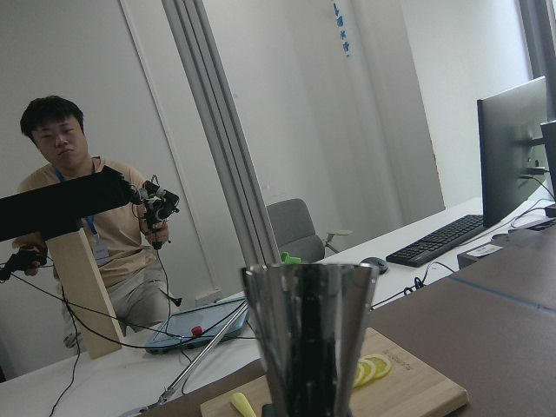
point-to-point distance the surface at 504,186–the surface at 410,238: 0.5 metres
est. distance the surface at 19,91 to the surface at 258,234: 2.2 metres
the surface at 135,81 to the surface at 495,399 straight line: 2.5 metres
